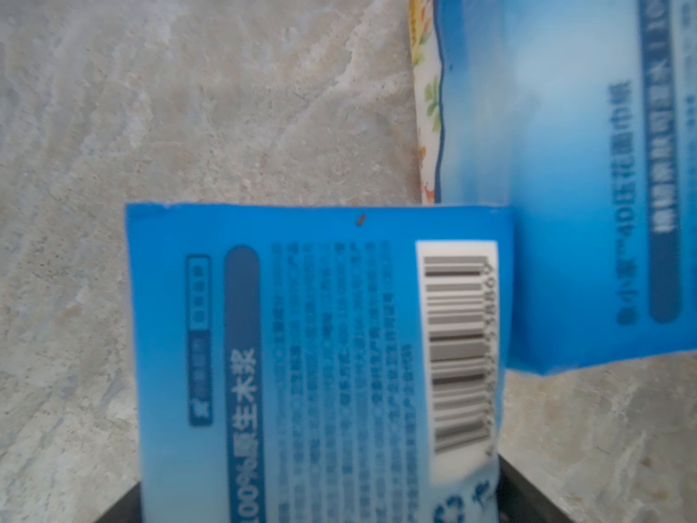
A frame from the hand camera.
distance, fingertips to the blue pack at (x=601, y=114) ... 10.8 cm
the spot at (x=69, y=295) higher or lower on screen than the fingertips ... higher
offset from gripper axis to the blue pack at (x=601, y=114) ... right by 6.0 cm, up by 8.8 cm
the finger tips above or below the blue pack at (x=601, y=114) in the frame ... below
